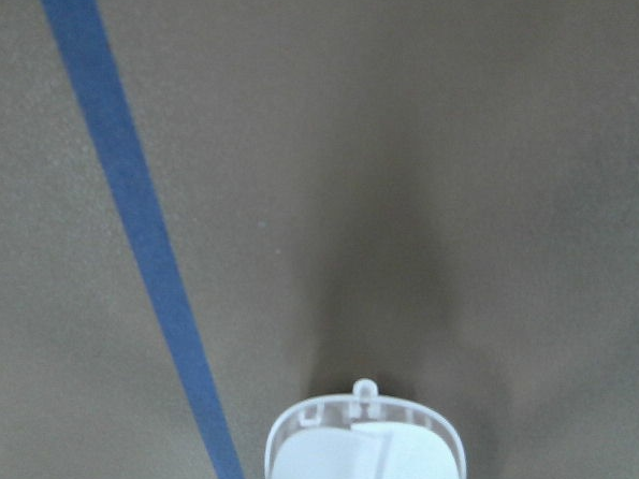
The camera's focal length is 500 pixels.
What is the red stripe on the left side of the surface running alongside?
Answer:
The stripe is blue, not red.
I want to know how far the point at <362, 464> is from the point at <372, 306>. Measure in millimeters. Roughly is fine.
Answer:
41
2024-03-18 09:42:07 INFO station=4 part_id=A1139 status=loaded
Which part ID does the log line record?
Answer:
A1139
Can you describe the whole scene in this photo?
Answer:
A plain brownish-grey surface fills most of the view, with a blue stripe running down the left side at a slant. At the bottom edge, a rounded white object with a translucent rim and a small knob on top is partly in view. A soft, dark shadow falls across the surface above it.
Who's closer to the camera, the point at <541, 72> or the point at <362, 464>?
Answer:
point at <541, 72>
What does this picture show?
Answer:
It shows a brownish-grey surface with a slanting blue stripe and a rounded white object with a clear rim poking in at the bottom.
